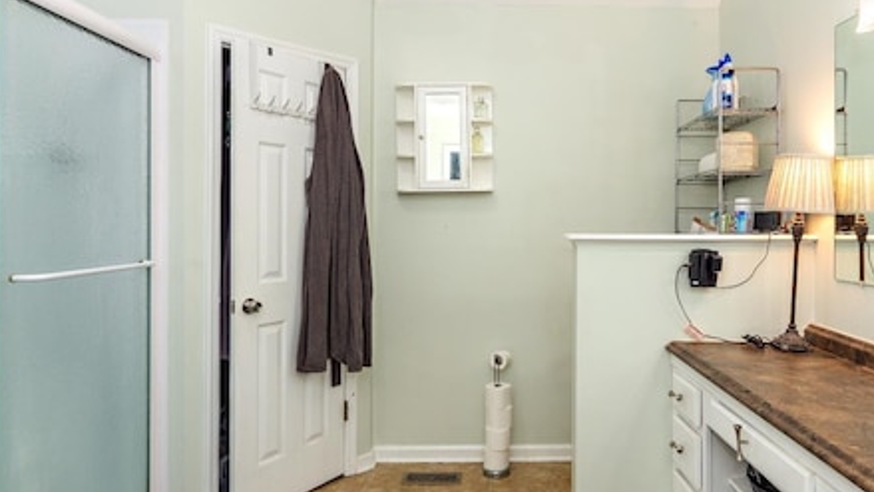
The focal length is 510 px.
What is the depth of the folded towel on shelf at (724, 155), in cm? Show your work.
Opposite edges: (698, 160), (759, 160)
Physical size ~ 28.4 cm
Size in the image = 759 - 698 = 61 px
Depth = focal length * physical size / size in the image = 510 * 28.4 / 61 = 237.4 cm
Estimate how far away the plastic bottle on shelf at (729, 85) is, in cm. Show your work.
Opposite edges: (727, 52), (728, 109)
Physical size ~ 26.1 cm
Size in the image = sqrt((728 - 727)**2 + (109 - 52)**2) = 57 px
Depth = focal length * physical size / size in the image = 510 * 26.1 / 57 = 233.5 cm
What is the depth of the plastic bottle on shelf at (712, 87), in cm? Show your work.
Opposite edges: (714, 65), (710, 114)
Physical size ~ 23.2 cm
Size in the image = sqrt((714 - 710)**2 + (114 - 65)**2) = 49 px
Depth = focal length * physical size / size in the image = 510 * 23.2 / 49 = 241.5 cm
